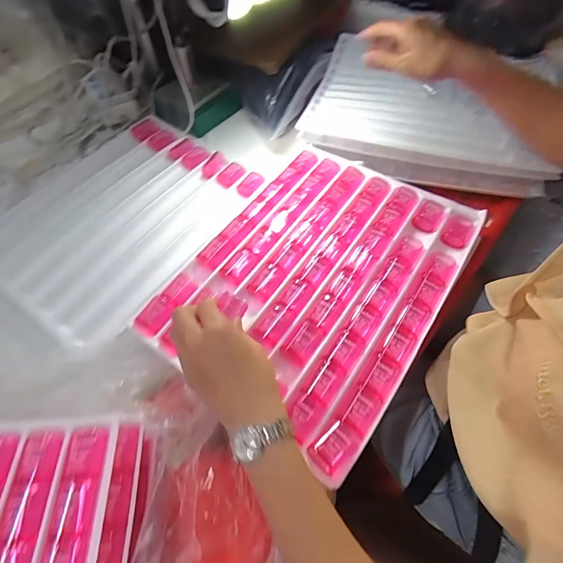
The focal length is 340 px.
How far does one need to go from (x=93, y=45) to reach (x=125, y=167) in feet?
1.022

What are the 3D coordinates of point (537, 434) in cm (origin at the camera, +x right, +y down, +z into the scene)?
(16.6, 9.9, 21.9)

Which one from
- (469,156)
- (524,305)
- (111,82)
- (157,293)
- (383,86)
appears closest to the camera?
(524,305)

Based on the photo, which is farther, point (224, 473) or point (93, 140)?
point (93, 140)

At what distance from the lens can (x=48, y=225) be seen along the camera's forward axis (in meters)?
0.515

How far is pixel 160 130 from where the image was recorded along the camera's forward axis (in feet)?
2.111

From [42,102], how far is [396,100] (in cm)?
69.5

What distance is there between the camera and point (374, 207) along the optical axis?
47.7 centimetres

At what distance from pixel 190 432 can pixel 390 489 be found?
60.2 cm

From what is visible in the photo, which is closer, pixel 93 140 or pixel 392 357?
pixel 392 357

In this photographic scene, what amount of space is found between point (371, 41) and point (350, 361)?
40.6 cm

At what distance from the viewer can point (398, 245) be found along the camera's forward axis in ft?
1.438

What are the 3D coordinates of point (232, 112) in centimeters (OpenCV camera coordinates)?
(-10.2, -35.6, 71.1)

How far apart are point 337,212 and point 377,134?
16.6 cm

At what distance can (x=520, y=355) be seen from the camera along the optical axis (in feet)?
0.857

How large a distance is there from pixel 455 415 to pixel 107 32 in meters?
0.799

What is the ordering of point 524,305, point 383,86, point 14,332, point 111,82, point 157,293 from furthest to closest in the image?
point 111,82
point 383,86
point 14,332
point 157,293
point 524,305

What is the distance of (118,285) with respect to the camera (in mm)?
483

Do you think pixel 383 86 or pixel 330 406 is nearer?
pixel 330 406

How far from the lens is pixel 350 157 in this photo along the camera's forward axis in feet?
1.789

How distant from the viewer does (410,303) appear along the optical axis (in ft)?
1.285

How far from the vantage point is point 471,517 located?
1.152 feet

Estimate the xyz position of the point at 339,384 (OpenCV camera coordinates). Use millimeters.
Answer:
(60, 106, 347)
